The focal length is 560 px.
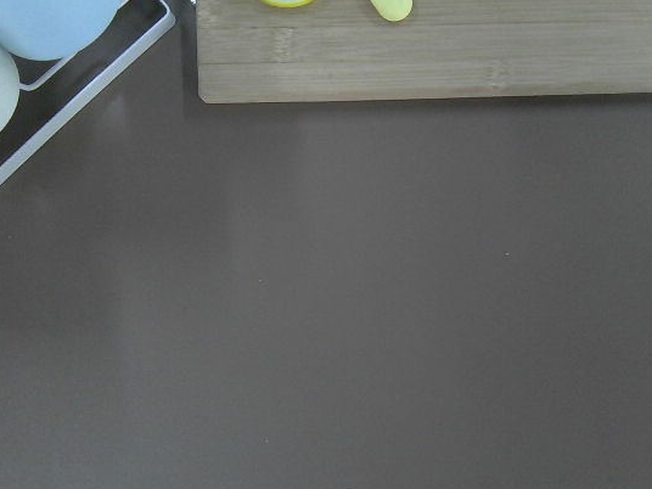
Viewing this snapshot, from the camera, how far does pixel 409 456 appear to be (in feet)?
1.187

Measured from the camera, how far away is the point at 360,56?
350 millimetres

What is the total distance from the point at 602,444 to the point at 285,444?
0.205m

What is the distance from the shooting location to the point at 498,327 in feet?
1.188

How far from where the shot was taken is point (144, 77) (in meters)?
0.365

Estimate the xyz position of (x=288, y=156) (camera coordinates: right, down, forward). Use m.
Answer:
(-0.024, -0.057, 0.364)

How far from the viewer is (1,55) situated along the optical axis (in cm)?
27.7

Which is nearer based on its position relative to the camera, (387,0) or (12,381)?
(387,0)

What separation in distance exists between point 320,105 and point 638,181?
212 mm

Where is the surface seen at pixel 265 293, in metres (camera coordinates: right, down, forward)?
(-0.039, 0.032, 0.364)

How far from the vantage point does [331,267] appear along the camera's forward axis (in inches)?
14.31

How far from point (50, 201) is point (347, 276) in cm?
19.6

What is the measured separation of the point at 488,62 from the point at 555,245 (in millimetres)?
124

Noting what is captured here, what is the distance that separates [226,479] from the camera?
363 millimetres

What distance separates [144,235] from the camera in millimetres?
365

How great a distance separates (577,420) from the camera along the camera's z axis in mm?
361

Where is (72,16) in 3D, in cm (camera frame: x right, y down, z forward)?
(-11.8, -10.7, 26.5)

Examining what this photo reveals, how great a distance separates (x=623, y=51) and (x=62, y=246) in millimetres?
376

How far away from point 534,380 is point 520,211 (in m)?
0.109
